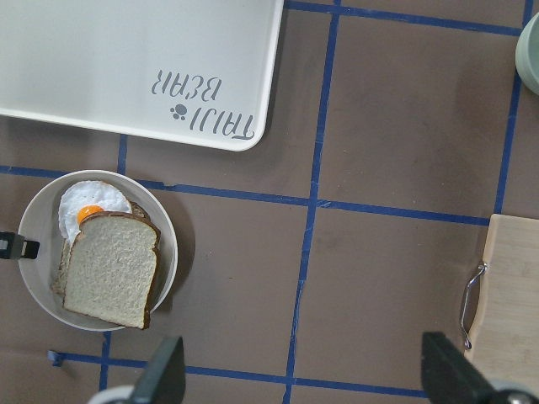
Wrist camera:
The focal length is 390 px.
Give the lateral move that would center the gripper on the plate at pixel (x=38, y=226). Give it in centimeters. 29.7cm left.
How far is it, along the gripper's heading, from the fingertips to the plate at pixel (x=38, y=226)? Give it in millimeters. 317mm.
